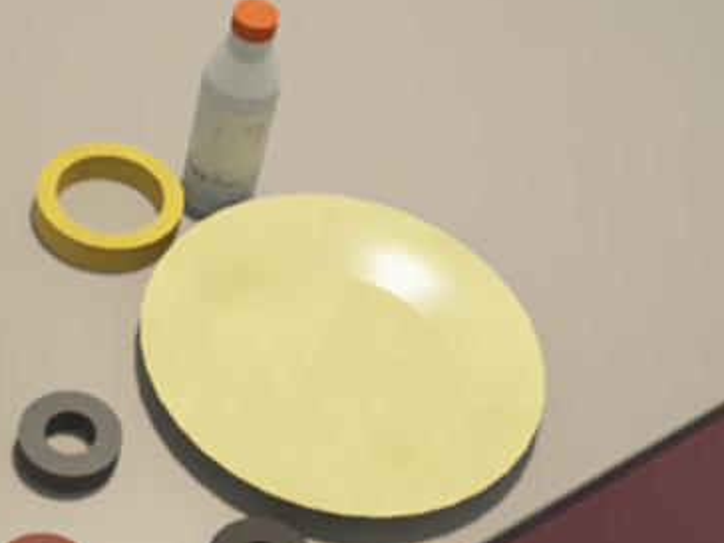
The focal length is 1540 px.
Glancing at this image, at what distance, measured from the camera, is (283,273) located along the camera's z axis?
1.06 meters

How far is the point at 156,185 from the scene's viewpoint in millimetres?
1074

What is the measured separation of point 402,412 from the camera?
1004 mm

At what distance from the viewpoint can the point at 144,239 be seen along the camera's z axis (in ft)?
3.37

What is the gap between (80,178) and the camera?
1.08 m

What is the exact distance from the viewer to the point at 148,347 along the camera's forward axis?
0.97 m

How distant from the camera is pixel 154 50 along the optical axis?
1.19 meters

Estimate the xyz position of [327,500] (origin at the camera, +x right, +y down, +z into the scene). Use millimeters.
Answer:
(-21, 137, 923)

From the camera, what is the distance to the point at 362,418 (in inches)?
39.09

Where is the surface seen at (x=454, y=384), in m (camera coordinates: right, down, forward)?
(0.061, 0.075, 1.029)

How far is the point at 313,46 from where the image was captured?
4.067 ft
